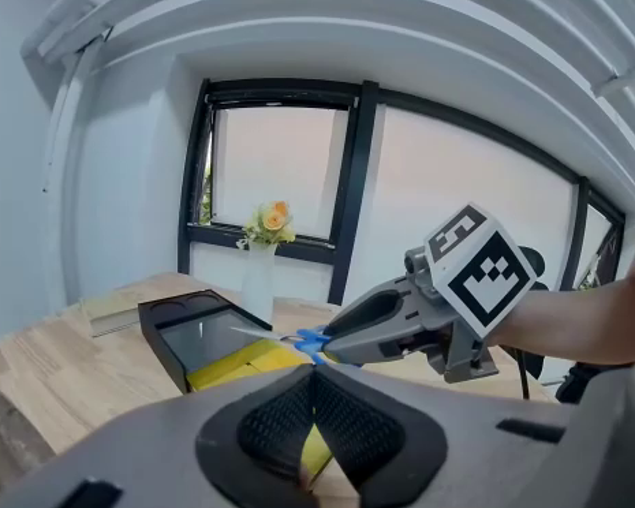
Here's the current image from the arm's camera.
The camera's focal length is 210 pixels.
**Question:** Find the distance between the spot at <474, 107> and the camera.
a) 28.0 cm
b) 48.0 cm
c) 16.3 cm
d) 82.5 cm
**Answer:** d) 82.5 cm

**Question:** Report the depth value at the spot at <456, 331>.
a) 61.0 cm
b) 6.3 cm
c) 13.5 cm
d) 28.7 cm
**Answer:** c) 13.5 cm

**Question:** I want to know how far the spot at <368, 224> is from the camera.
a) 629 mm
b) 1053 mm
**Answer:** b) 1053 mm

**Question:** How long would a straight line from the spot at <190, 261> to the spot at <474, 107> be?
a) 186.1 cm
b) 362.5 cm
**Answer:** a) 186.1 cm

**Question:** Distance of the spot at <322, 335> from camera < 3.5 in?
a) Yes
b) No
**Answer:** b) No

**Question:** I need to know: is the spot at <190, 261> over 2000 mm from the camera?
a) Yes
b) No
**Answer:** b) No

